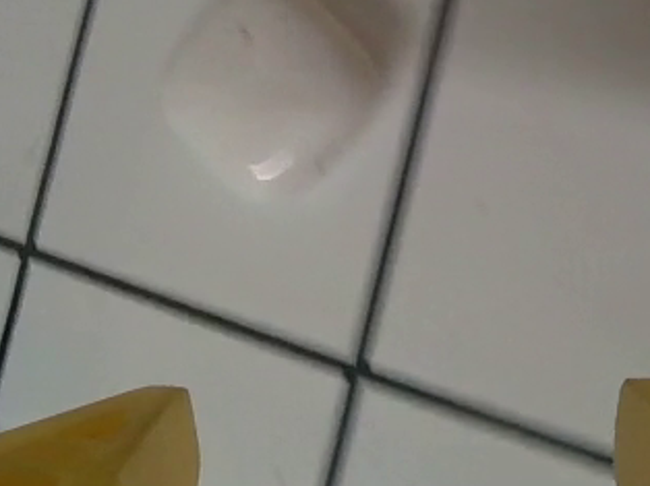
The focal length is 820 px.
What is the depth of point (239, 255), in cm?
19.7
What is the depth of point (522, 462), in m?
0.169
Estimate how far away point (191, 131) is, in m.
0.191
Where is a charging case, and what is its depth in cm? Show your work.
Pixel: (274, 85)
Endpoints: (199, 19), (337, 157)
Apparent size = √((337 - 199)² + (157 - 19)²) = 195 px
Real size ≈ 4.5 cm
Distance from the camera = focal length · real size / apparent size = 820 · 4.5 / 195 = 18.9 cm
